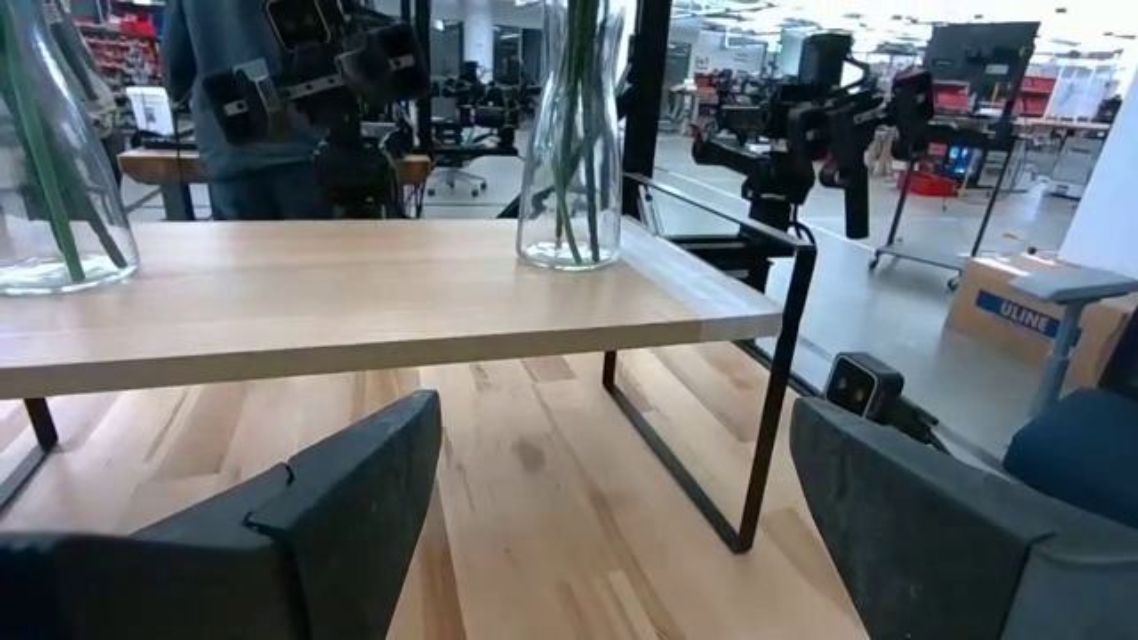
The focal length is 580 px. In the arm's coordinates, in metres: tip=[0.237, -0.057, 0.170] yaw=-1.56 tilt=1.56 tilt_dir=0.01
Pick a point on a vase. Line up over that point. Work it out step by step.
Vase: pixel (571, 178)
Where the gripper would land: below the image
Offset right in the image ≈ -0.012 m
Offset up in the image ≈ 0.212 m
Image right, in the arm's axes = (cos(yaw), sin(yaw)) = (cos(-1.56), sin(-1.56)) = (0.011, -1.000)
Image up, in the arm's axes = (-sin(yaw), cos(yaw)) = (1.000, 0.011)
Move = offset right × image right + offset up × image up = -0.012 × (0.011, -1.000) + 0.212 × (1.000, 0.011) = (0.212, 0.014) m
New position = tip + move = (0.237, -0.057) + (0.212, 0.014) = (0.449, -0.043) m
Length of the move = √(0.212² + 0.014²) = 0.212 m
Lined up before moving (within 0.02 m)? 0.212 ≥ 0.02, so no
